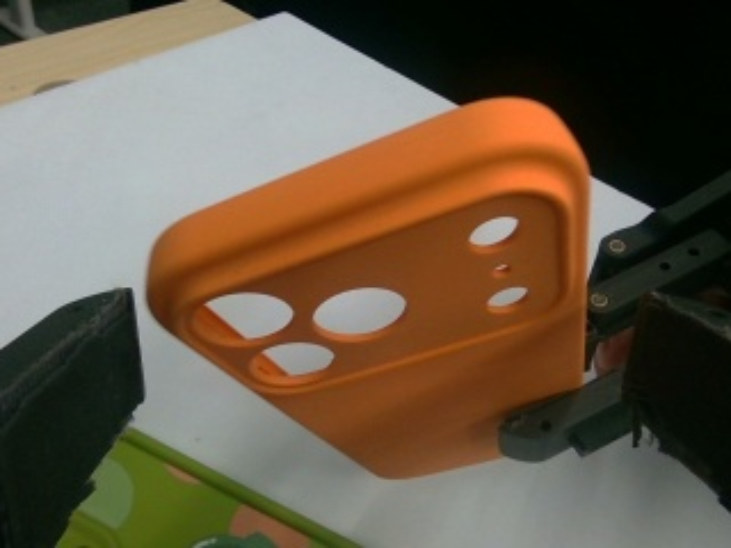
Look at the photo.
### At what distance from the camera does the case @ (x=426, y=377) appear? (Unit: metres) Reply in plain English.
The distance from the camera to the case @ (x=426, y=377) is 0.127 meters.

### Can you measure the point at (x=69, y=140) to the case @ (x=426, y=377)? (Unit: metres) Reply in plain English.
The 3D distance between the point at (x=69, y=140) and the case @ (x=426, y=377) comes to 0.289 meters.

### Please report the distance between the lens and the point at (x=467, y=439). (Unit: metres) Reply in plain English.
The point at (x=467, y=439) sits 0.161 meters from the camera.

